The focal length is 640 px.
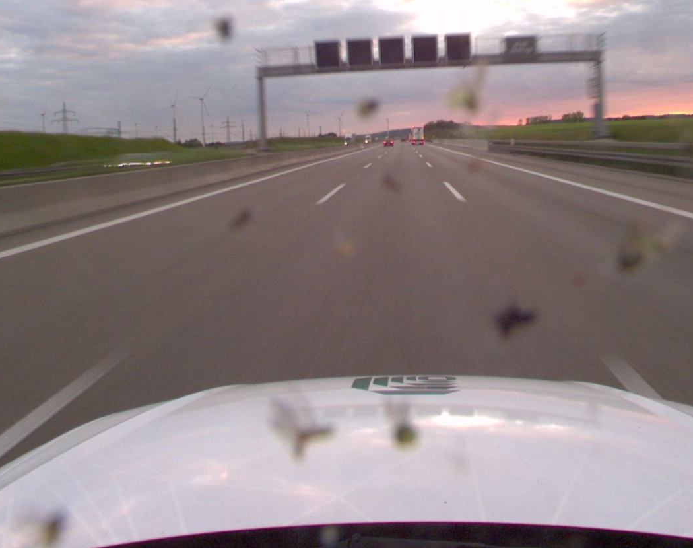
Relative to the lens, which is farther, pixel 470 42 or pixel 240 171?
pixel 470 42

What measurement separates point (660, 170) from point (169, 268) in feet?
63.1

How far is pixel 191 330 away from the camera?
19.1ft

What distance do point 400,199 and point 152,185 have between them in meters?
6.93

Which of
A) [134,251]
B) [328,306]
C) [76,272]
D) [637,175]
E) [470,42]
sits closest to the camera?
[328,306]

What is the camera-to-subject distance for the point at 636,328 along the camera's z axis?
17.4 feet

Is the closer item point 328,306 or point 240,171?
point 328,306

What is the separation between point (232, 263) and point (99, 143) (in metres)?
64.4

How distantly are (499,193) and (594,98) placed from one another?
21.4m

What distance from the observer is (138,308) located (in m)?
6.61

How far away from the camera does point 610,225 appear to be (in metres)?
11.0

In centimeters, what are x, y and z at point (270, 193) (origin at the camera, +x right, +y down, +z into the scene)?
(-239, -257, 2065)

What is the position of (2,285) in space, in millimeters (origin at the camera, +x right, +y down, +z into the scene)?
(-3967, 69, 7988)

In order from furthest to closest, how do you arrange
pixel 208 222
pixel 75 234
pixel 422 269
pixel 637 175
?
1. pixel 637 175
2. pixel 208 222
3. pixel 75 234
4. pixel 422 269

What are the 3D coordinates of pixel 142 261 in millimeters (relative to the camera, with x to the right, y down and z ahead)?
(-2792, -218, 9272)

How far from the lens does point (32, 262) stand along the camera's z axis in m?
9.56

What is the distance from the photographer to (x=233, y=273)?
8.12 metres

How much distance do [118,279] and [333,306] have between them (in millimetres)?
3143

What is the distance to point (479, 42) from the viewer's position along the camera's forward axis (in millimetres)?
33906

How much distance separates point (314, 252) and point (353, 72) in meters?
27.7

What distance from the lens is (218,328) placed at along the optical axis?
5878mm

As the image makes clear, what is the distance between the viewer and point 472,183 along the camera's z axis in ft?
73.2
